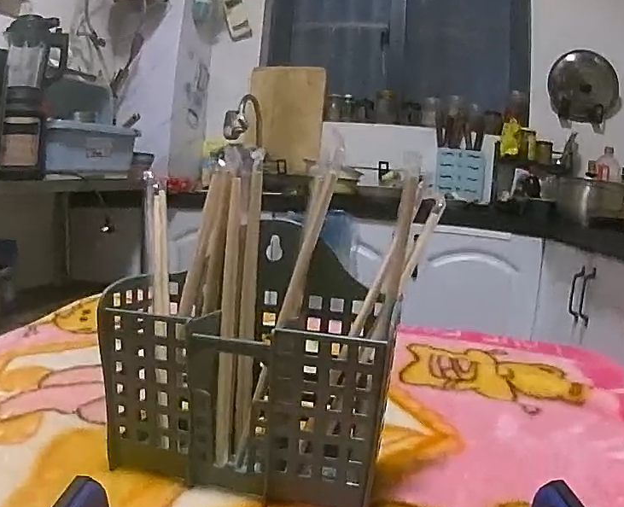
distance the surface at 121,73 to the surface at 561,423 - 1.990 m
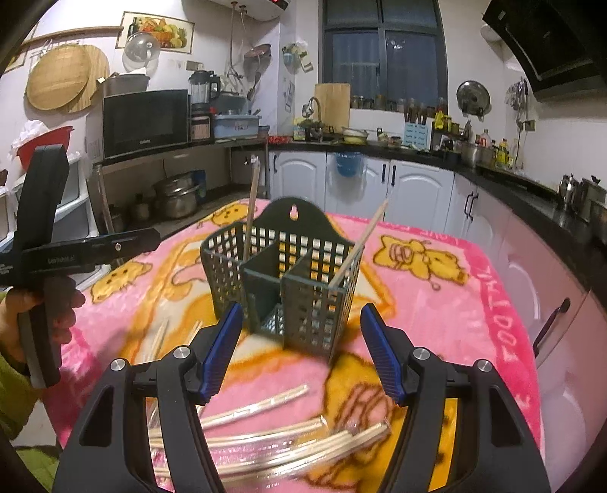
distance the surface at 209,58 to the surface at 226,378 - 1.875 m
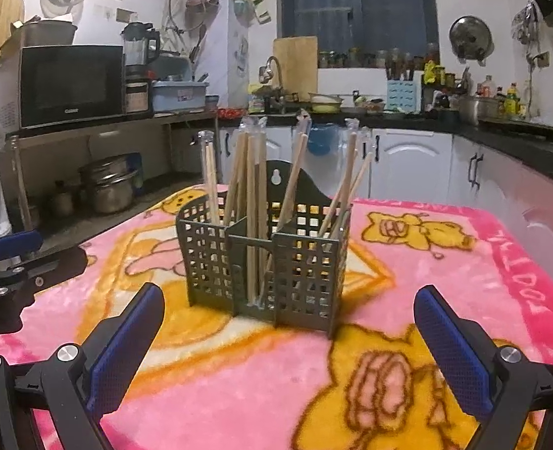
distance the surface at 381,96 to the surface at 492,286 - 1.749 m
